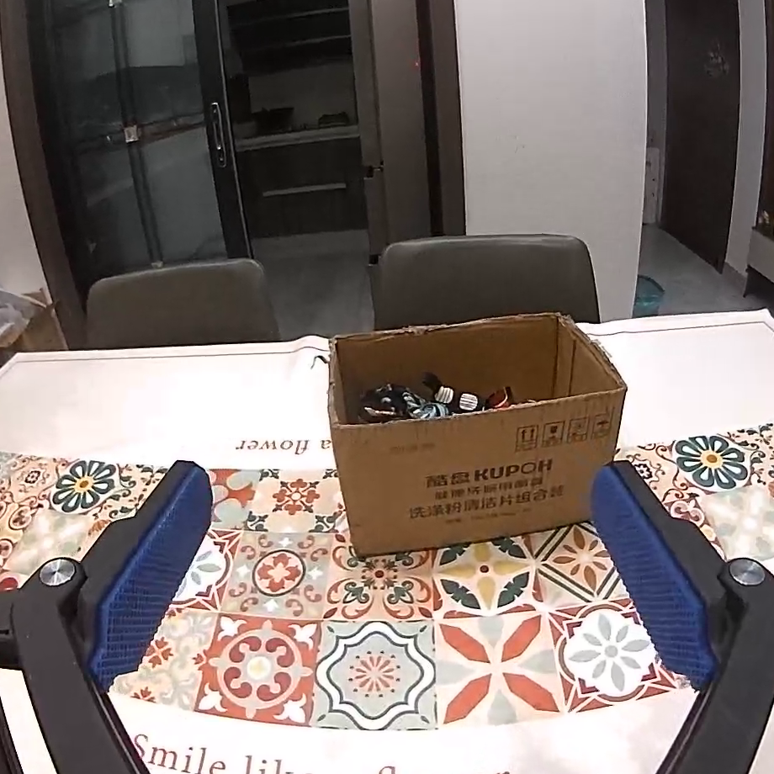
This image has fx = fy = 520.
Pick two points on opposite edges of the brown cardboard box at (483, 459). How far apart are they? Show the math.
Real size ≈ 20.4 cm
Edge pixels: (468, 323), (493, 537)
Size in pixels = √((493 − 468)² + (537 − 323)²) = 215 px
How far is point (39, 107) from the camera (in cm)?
143.3
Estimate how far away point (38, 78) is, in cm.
138.3
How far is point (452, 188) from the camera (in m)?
1.522
